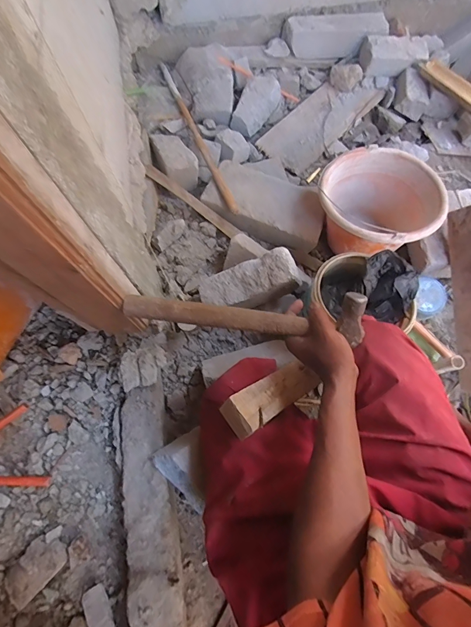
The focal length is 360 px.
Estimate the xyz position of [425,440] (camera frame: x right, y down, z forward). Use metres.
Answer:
(0.234, 0.156, 0.439)

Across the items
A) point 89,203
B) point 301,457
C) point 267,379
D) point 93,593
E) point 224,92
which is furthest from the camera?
point 224,92

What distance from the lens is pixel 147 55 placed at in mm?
1004

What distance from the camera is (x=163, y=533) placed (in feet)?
2.01

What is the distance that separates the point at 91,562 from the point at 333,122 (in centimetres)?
114.7

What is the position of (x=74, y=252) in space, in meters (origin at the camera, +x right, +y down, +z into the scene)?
(-0.164, -0.061, 0.361)

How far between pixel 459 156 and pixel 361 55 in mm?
382

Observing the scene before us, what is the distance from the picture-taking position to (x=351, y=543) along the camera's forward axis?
33.4cm

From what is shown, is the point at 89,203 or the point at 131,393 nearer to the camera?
the point at 89,203

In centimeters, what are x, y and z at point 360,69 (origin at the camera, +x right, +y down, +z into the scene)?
(33.3, -65.2, 95.4)

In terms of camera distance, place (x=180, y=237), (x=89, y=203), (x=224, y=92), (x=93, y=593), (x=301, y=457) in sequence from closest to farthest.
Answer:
(x=89, y=203), (x=301, y=457), (x=93, y=593), (x=180, y=237), (x=224, y=92)

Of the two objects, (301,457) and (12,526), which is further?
(12,526)

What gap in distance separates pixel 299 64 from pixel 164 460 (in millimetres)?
1075

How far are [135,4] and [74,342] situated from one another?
83.5 centimetres

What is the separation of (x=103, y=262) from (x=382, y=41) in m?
0.99

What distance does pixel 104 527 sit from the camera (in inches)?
25.91

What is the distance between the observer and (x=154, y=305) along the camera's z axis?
1.624 feet

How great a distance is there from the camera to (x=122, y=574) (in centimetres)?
62.9

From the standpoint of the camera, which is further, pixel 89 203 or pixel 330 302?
pixel 330 302

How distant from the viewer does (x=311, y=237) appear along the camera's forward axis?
0.81 metres

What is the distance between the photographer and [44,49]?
39.7 centimetres

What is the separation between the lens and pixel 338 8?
0.96m

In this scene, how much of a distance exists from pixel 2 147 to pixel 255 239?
25.86 inches
